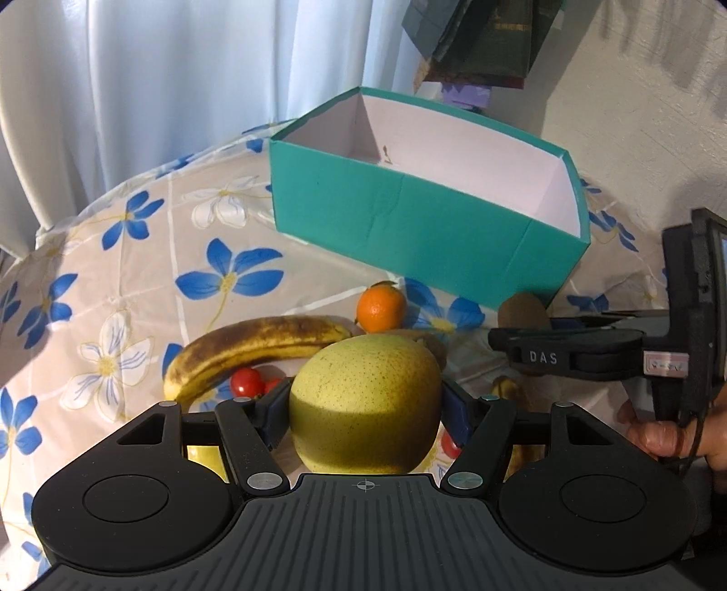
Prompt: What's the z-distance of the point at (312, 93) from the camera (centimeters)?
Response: 55.6 centimeters

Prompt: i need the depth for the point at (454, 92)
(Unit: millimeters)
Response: 500 millimeters

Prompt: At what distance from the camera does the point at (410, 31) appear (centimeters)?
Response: 44.4 centimeters

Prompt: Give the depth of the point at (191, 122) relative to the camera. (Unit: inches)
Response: 18.0 inches

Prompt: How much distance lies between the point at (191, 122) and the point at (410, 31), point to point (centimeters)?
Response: 40.2 centimeters

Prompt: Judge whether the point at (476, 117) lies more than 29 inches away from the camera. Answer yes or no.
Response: No

